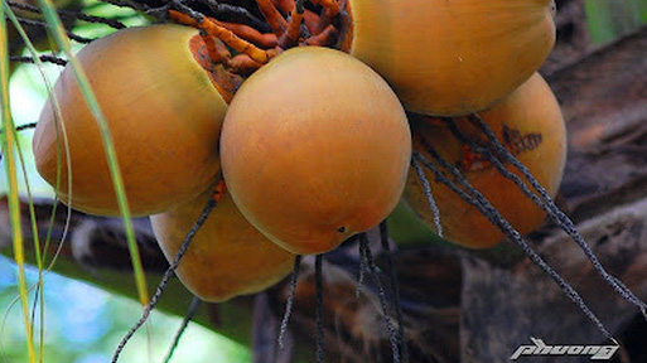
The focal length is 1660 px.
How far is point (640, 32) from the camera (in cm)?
200.2
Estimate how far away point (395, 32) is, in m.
1.555
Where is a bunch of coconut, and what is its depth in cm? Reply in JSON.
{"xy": [324, 117], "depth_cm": 148.6}
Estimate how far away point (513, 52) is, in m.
1.555
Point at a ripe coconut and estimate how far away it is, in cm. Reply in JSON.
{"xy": [314, 148], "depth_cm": 148.4}
